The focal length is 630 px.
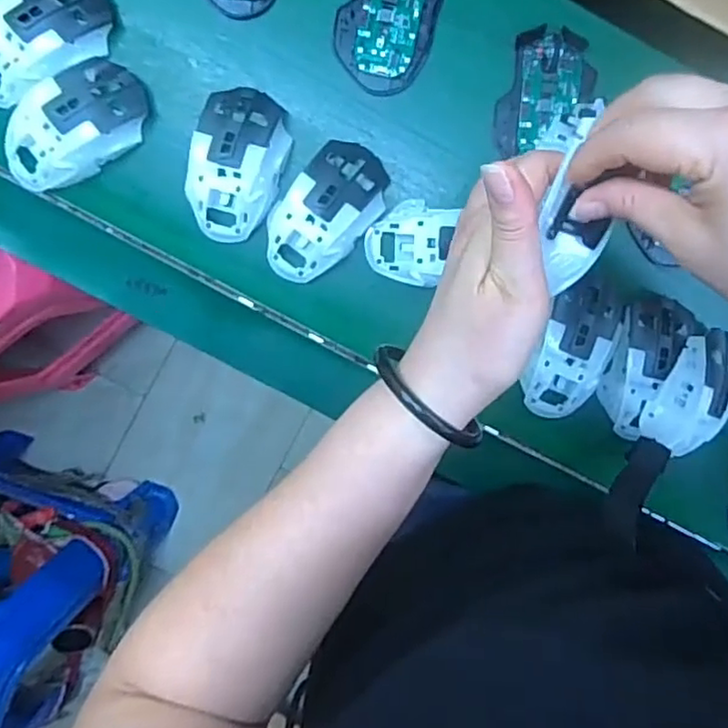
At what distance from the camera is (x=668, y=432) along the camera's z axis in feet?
1.52

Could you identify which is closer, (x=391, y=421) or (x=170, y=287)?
(x=391, y=421)

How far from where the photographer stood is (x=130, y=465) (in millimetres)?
1400

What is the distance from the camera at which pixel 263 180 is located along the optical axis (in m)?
0.47

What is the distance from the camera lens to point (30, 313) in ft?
2.97

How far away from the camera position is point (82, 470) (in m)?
1.39

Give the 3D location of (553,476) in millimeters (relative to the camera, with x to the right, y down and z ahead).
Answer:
(156, 89, 520)

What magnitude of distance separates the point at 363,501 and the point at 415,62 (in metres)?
0.34

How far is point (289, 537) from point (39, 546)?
42.83 inches

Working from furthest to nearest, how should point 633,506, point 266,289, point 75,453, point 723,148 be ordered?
point 75,453
point 266,289
point 633,506
point 723,148

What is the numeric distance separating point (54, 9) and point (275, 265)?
0.24m

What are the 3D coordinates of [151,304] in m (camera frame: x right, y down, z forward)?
(-0.165, -0.052, 0.528)

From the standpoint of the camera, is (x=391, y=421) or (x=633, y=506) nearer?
(x=391, y=421)

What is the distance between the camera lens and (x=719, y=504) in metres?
0.52

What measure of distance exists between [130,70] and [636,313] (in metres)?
0.43

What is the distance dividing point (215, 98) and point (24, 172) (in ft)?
0.52

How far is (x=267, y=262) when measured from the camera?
504 mm

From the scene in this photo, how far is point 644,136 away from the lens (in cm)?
20.0

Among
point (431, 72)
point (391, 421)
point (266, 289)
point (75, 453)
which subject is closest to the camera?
point (391, 421)

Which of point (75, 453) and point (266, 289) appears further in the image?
point (75, 453)

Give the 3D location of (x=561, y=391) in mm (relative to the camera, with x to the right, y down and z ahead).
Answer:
(156, 20, 488)

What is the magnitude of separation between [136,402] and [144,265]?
35.95 inches

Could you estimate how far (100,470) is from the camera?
1406 mm
